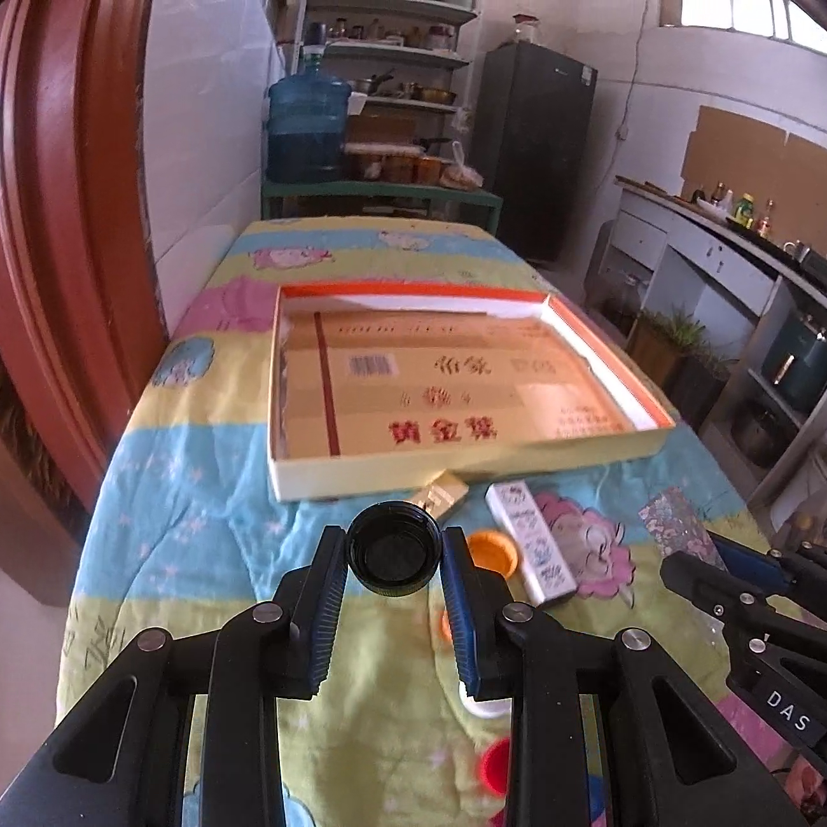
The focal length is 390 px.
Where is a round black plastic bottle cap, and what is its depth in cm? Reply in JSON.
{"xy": [394, 557], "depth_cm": 12.1}
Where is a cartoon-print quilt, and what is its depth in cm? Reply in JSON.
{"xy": [200, 521], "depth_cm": 19.7}
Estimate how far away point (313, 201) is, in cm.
170.2
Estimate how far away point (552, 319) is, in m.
0.409
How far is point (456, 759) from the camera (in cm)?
12.5
